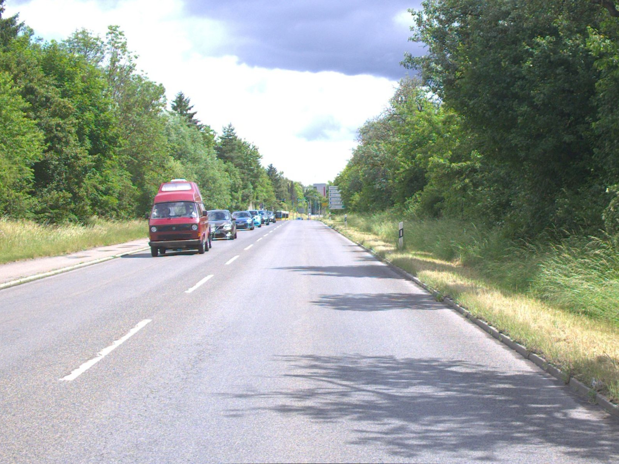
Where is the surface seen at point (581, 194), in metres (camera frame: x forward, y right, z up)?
(29.11, 5.99, 0.83)

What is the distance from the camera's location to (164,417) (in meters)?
9.69

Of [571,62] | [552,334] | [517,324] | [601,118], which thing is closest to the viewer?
[552,334]

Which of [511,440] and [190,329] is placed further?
[190,329]

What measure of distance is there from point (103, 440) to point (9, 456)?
0.81m

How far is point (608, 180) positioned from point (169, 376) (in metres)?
19.0

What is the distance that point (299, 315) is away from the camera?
18.4 meters

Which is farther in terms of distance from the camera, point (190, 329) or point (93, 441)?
point (190, 329)

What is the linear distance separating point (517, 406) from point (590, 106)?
63.3 feet

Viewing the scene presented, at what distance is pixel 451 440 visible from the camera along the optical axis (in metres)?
8.79

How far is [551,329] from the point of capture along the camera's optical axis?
47.1ft

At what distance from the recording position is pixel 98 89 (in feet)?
237

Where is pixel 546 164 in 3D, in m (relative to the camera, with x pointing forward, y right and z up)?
(31.86, 5.71, 1.62)

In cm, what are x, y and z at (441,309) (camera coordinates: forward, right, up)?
(1976, 197, -116)

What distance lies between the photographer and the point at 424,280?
1062 inches

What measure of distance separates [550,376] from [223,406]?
139 inches

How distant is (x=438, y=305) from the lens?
2043 centimetres

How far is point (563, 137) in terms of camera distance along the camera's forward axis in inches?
1135

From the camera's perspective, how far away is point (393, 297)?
22353mm

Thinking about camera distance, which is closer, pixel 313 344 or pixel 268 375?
pixel 268 375

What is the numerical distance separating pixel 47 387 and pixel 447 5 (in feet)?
76.9

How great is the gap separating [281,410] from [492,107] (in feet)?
69.4

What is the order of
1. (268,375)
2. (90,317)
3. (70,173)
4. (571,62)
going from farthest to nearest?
(70,173)
(571,62)
(90,317)
(268,375)
